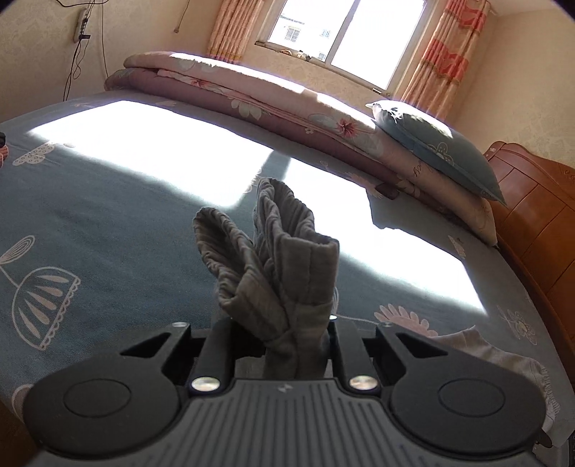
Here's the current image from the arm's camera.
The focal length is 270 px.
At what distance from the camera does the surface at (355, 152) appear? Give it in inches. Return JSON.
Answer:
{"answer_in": 38.2}
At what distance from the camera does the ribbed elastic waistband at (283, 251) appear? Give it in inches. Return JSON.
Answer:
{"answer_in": 3.8}
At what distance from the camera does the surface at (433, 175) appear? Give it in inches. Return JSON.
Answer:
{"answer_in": 37.5}
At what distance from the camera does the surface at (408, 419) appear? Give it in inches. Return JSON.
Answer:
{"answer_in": 1.7}
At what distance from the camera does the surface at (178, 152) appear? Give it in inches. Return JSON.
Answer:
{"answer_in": 21.4}
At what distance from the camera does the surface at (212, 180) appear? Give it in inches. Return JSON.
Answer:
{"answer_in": 19.7}
